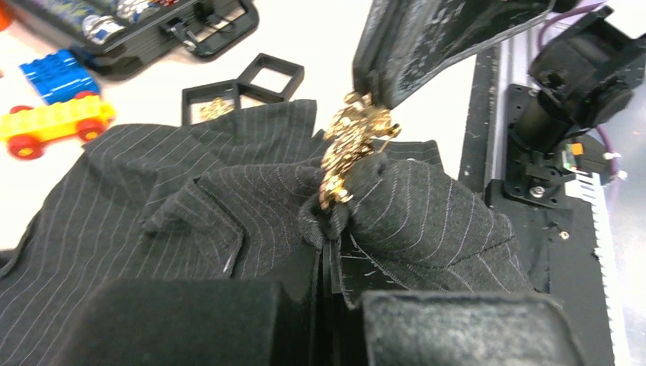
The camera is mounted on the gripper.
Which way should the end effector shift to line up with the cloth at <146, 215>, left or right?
left
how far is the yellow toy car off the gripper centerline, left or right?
0.319 metres to the left
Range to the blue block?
approximately 0.380 metres
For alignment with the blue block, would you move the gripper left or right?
left
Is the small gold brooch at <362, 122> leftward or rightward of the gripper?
right
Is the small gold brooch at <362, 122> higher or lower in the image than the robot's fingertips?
higher
